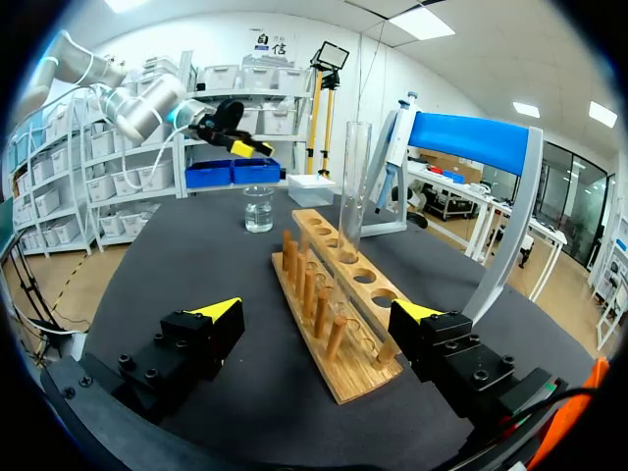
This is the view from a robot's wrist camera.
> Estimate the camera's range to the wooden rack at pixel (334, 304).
about 227 mm
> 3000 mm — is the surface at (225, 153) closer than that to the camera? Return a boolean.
true
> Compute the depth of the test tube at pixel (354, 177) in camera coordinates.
about 168 mm
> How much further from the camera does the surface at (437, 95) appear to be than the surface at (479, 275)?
about 2408 mm
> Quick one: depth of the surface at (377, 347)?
about 177 mm
